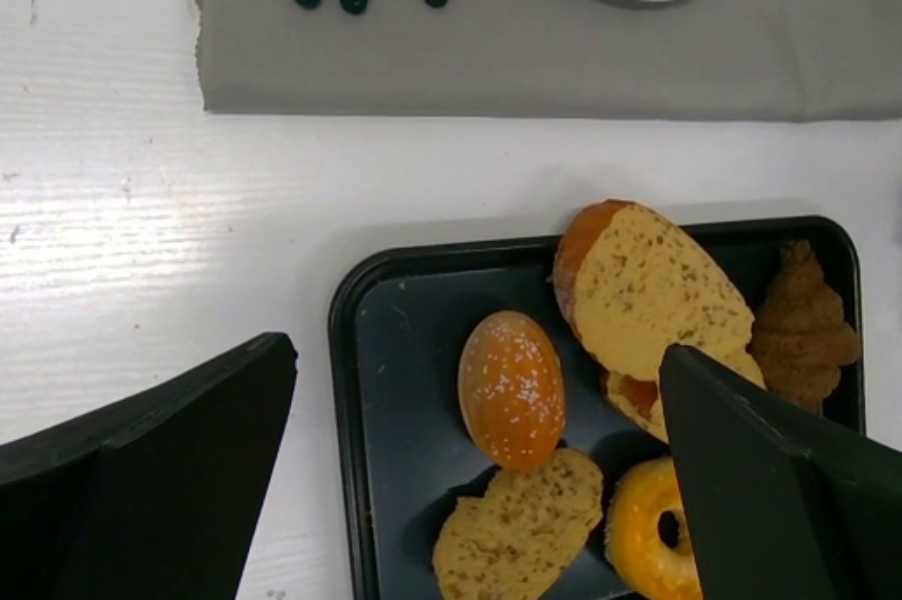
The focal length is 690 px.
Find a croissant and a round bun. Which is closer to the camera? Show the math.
Croissant: at (801, 328), depth ≈ 41.2 cm
Round bun: at (510, 391), depth ≈ 34.1 cm
Depths: 34.1 < 41.2
Closer: round bun
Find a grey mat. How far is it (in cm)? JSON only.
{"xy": [553, 51], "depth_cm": 38.0}
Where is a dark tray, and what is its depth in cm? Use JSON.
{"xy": [400, 377], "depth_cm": 36.5}
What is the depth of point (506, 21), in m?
0.370
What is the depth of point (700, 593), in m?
0.397
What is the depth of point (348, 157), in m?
0.352
